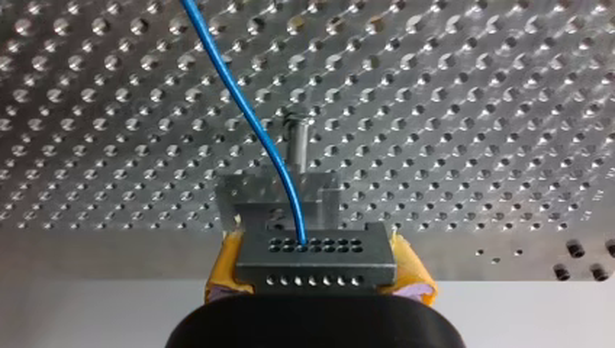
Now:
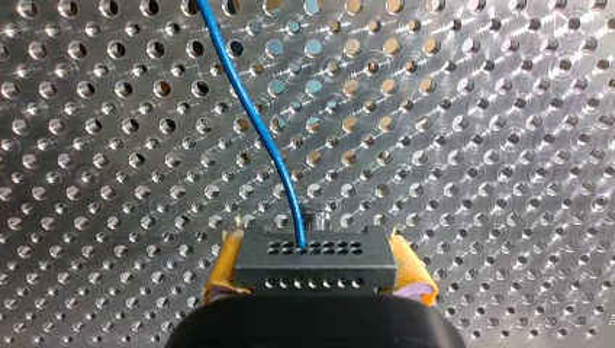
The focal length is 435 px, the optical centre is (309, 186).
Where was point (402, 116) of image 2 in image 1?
[390, 18]
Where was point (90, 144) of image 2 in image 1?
[62, 46]
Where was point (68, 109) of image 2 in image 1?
[34, 9]
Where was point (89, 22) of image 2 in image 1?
out of view
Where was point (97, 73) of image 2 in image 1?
out of view
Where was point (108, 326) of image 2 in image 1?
[110, 215]
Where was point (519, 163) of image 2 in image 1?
[512, 68]
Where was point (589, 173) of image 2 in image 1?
[585, 79]
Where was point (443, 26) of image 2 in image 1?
out of view
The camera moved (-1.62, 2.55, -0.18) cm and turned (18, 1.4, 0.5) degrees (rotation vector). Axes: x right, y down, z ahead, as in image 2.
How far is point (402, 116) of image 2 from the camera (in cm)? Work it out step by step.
In image 1: (390, 18)
Lens distortion: small
With the camera's turn undone = (390, 18) rotated by (-18, -1.4, -0.5) degrees = (373, 162)
Disparity in y = 162 - 116 = 46 px
Pixels from centre = 162 - 186 = -24 px
Depth = (focal length × move down - pixels from centre × move ahead) / disparity = (435 × 2.55 - (-24) × (-0.18)) / 46 = (1109.25 - 4.32) / 46 = 1104.93 / 46 = 24.0 cm
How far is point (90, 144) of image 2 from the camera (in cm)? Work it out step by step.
In image 1: (62, 46)
Lens distortion: small
With the camera's turn undone = (62, 46) rotated by (-18, -1.4, -0.5) degrees = (59, 188)
Disparity in y = 188 - 144 = 44 px
Pixels from centre = 188 - 186 = 2 px
Depth = (focal length × move down - pixels from centre × move ahead) / disparity = (435 × 2.55 - 2 × (-0.18)) / 44 = (1109.25 - (-0.36)) / 44 = 1109.61 / 44 = 25.2 cm
